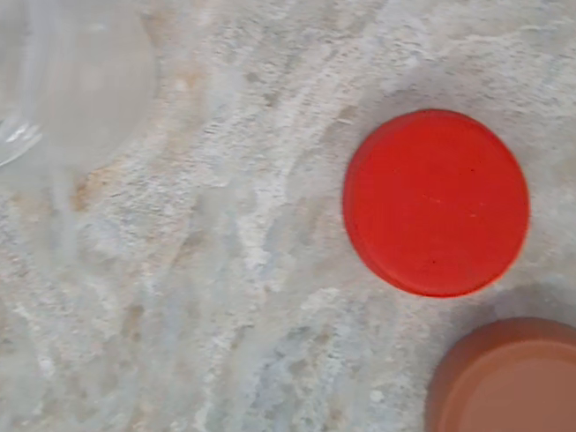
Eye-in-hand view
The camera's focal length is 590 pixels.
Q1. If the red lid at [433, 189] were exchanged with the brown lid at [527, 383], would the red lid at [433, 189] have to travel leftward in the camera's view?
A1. no

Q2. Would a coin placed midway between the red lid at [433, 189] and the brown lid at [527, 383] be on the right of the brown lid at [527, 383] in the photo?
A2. no

